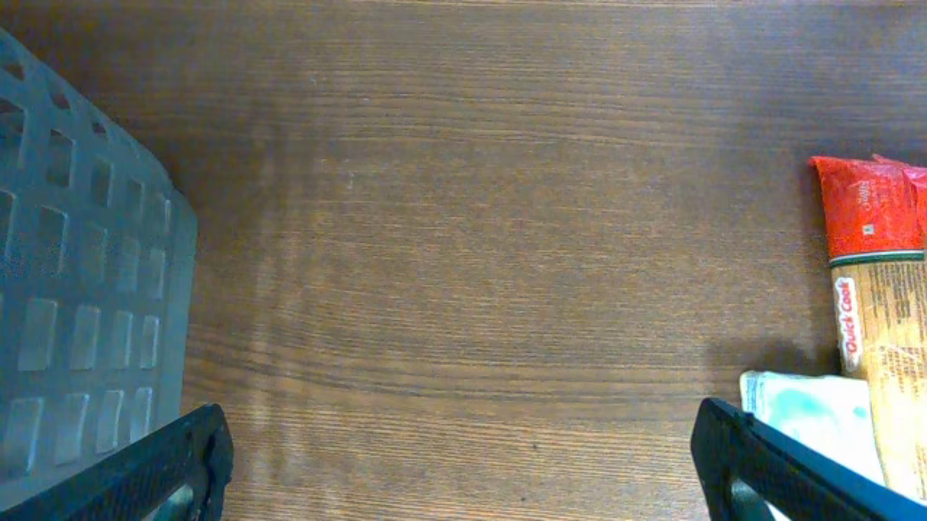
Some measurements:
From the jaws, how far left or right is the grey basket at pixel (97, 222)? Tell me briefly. For the grey basket: 17.0 centimeters left.
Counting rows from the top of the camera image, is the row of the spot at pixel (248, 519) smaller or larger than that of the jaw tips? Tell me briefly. The row number is larger for the spot at pixel (248, 519).
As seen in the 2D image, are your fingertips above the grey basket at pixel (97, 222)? No.
